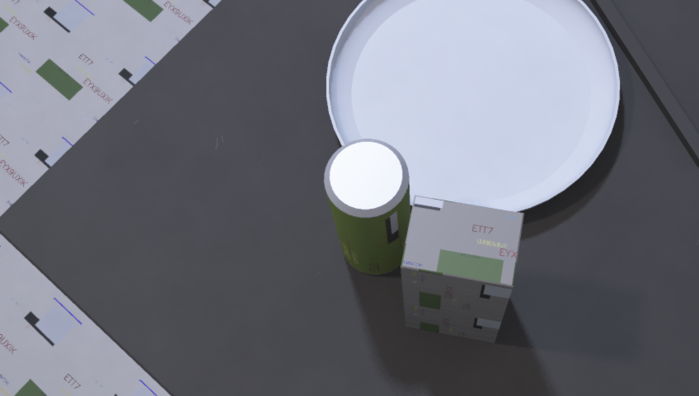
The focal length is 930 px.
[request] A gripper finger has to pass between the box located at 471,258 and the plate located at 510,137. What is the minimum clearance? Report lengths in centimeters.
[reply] 3.7
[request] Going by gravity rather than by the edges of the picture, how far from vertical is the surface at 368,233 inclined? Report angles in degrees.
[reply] 0
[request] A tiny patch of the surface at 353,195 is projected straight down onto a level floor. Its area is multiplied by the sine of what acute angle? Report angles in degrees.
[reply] 90
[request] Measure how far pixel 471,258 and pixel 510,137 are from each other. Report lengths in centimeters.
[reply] 20.9
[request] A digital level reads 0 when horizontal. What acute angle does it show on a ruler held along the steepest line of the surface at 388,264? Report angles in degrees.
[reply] 90
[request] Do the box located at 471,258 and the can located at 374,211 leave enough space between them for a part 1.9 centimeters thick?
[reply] No.
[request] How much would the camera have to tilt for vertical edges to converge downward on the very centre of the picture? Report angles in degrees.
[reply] 21
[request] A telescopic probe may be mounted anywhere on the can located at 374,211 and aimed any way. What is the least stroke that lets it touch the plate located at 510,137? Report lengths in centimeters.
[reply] 0.4
